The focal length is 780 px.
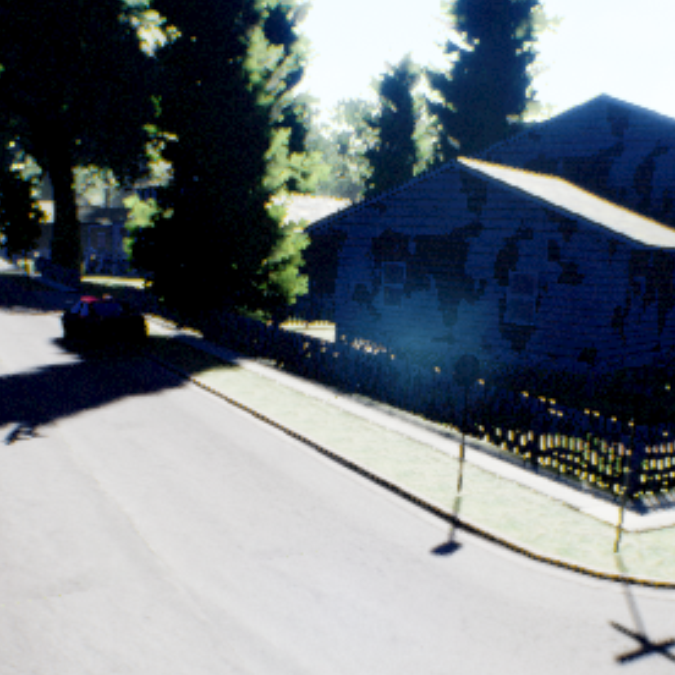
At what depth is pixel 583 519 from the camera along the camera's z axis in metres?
11.6

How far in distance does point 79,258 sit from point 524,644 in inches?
2483

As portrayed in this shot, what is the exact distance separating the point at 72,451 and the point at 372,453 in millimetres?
5668

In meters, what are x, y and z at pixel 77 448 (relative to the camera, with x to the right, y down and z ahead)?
(-4.92, 2.19, 15.06)

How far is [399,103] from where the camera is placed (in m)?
62.8

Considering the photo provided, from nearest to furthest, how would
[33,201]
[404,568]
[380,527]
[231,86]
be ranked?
[404,568]
[380,527]
[231,86]
[33,201]

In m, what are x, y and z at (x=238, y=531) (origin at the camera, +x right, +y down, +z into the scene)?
(-1.40, 2.79, 10.94)

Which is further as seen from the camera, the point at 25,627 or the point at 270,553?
the point at 270,553

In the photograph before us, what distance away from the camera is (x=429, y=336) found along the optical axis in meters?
26.4

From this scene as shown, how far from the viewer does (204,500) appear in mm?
12282

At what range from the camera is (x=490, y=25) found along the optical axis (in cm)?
5092

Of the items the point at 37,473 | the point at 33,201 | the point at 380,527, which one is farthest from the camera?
the point at 33,201

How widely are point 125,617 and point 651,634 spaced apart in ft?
19.0

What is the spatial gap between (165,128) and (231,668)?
26.0 meters

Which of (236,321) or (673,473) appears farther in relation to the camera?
(236,321)

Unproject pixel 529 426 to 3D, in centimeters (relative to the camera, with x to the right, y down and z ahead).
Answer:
(386, 182, 1534)

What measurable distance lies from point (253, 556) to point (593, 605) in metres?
4.36

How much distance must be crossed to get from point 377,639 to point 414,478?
229 inches

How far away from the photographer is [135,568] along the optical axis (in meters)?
9.57

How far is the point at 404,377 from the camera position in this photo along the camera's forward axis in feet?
63.6

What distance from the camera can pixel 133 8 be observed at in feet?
192

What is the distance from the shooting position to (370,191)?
2473 inches

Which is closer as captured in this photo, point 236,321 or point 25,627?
point 25,627
